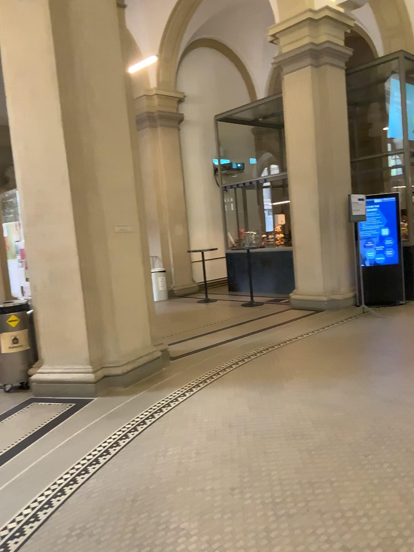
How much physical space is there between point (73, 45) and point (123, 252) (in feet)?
6.60

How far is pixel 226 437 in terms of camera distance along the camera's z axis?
10.6ft

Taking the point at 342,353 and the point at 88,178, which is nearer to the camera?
the point at 88,178

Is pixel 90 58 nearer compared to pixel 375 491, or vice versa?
pixel 375 491

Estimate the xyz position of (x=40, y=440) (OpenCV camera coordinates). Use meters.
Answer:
(-1.26, 1.25, 3.47)

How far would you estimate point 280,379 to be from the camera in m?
4.36

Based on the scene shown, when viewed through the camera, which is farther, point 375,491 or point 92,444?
point 92,444

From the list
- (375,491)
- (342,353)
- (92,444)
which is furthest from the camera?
(342,353)

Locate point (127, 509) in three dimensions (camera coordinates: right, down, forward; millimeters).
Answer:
(-438, 1275, 2504)

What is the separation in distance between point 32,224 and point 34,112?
1044mm

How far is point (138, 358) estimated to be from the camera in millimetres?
4930

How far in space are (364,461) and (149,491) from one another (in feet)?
4.24

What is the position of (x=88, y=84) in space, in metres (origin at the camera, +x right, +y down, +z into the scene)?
(-1.15, -1.84, 4.45)

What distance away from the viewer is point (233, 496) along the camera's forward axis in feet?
8.34

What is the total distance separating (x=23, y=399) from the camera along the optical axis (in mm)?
4395

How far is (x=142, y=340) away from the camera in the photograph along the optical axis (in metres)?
4.98

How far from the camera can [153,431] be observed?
3.45 meters

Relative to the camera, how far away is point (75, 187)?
439cm

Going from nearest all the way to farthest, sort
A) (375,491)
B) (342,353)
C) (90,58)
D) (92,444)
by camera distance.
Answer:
1. (375,491)
2. (92,444)
3. (90,58)
4. (342,353)

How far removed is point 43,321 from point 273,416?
8.00 feet

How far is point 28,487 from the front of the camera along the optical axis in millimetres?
2818

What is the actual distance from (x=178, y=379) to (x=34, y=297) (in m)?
1.64

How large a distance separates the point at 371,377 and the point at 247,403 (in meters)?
1.21
